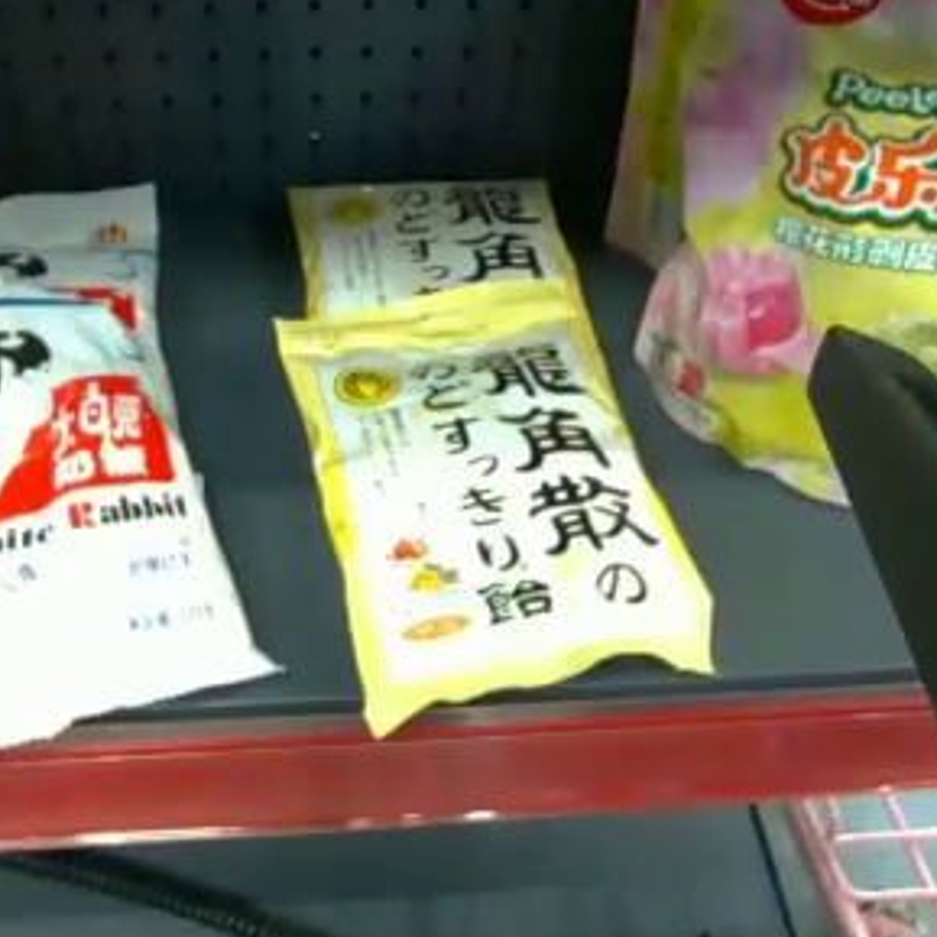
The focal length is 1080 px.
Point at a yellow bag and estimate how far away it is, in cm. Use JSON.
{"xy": [513, 465], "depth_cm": 37.2}
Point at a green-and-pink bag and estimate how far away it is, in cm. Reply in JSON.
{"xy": [889, 128], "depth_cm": 32.6}
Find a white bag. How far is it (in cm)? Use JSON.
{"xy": [59, 504], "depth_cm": 33.1}
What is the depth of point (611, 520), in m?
0.36
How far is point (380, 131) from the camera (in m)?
0.49
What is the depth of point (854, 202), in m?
0.34
